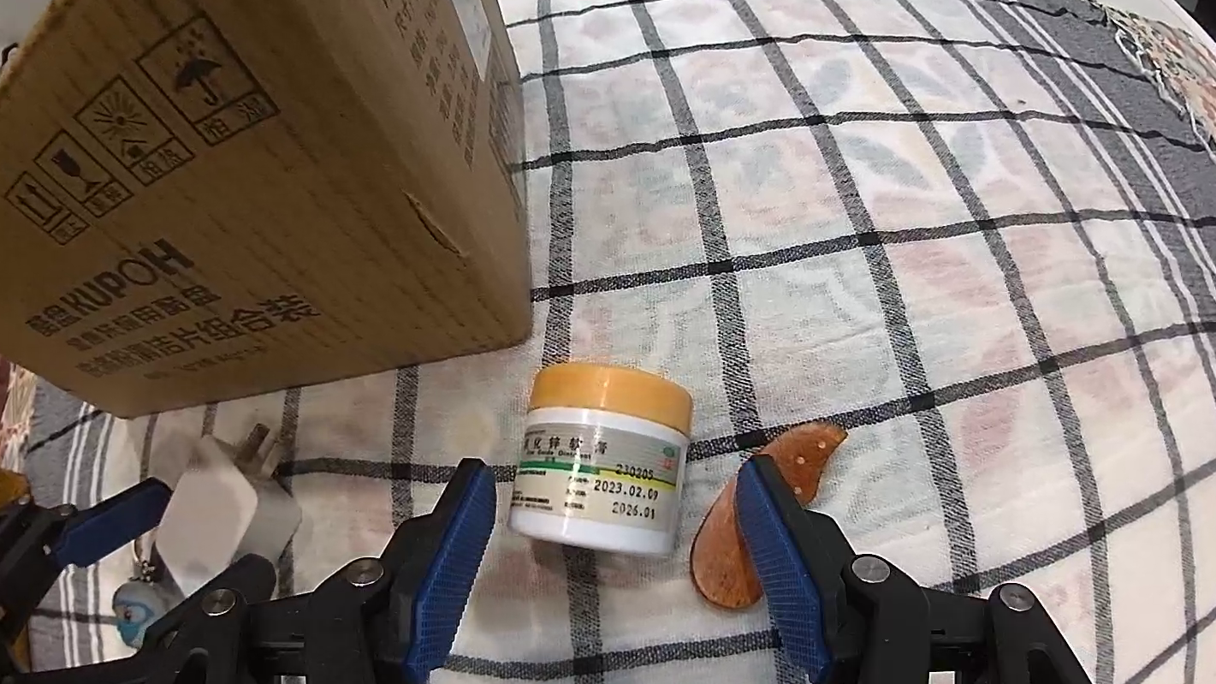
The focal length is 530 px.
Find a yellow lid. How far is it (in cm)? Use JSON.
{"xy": [613, 395], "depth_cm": 11.0}
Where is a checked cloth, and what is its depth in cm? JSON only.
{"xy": [905, 223], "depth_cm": 16.1}
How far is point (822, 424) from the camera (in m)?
0.128
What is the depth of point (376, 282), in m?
0.115
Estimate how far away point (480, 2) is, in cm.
15.2
